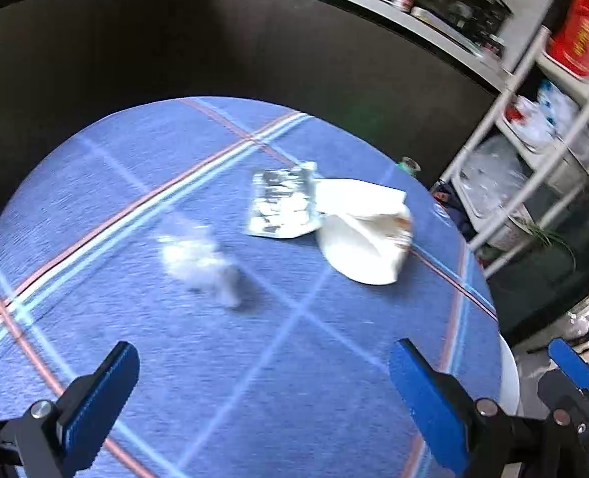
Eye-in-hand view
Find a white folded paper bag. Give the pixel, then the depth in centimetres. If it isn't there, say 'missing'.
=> (366,232), 26 cm
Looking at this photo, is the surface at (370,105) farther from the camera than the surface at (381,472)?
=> yep
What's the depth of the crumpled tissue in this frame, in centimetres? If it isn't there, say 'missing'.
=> 20 cm
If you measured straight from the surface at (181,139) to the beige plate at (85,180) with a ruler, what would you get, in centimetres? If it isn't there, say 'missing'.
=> missing
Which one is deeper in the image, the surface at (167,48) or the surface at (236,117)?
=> the surface at (167,48)
